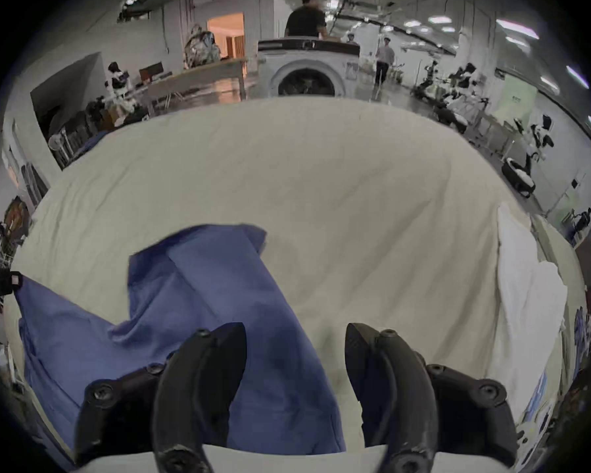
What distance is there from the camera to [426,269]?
16.7 centimetres

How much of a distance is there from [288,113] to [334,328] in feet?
1.550

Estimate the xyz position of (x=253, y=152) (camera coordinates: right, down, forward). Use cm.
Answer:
(-7.0, -14.1, 28.9)

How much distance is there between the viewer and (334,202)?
0.719 ft

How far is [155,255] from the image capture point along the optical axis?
0.172m

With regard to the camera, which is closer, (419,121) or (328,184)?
(328,184)

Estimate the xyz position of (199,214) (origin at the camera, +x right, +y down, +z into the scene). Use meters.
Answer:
(-0.118, -0.028, 0.211)

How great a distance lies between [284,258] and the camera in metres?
0.179

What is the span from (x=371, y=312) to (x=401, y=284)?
0.145 ft

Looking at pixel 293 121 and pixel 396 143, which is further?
pixel 293 121

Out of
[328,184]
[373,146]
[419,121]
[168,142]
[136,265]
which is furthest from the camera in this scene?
[419,121]

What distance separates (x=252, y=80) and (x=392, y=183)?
1164 millimetres

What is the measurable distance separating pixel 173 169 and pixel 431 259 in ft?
1.341

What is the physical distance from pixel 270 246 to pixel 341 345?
0.114 meters

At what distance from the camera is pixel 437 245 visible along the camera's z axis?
18.4cm

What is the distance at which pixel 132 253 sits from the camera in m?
0.180

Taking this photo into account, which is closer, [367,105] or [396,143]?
[396,143]

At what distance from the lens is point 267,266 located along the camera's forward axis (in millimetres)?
176

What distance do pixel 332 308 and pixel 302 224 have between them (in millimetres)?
93

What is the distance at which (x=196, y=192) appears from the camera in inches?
9.25

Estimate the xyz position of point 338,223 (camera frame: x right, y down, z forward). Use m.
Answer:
(0.047, -0.014, 0.201)

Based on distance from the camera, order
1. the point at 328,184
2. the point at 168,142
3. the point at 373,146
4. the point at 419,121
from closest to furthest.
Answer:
the point at 328,184 → the point at 373,146 → the point at 168,142 → the point at 419,121

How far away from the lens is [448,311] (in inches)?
5.48
